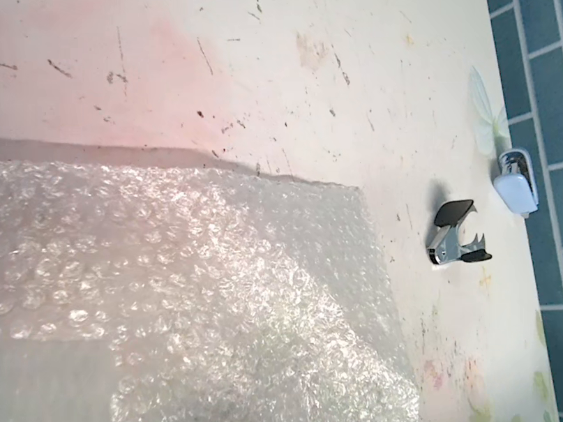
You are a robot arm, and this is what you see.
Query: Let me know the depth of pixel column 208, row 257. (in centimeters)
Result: 22.5 cm
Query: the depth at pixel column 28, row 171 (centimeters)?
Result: 17.6 cm
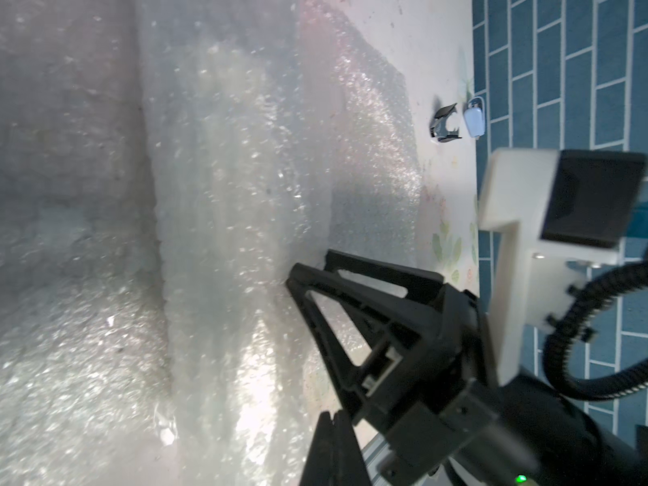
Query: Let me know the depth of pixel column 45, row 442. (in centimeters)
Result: 12.5 cm
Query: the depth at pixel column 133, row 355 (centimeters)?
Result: 14.9 cm
